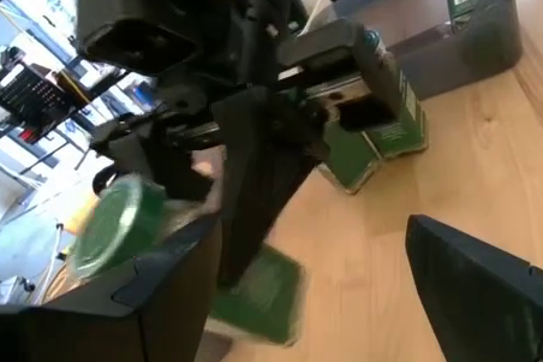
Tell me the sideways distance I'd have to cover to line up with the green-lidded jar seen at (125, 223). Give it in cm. Maybe 6.3 cm left.
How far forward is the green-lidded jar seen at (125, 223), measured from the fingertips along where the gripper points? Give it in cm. That'd be 2.8 cm.
